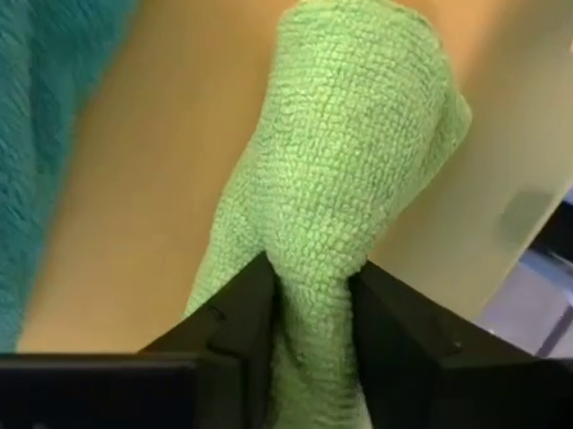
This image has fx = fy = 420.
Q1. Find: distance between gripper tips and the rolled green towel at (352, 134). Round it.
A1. The distance separating the rolled green towel at (352, 134) from the fingertips is 4 cm.

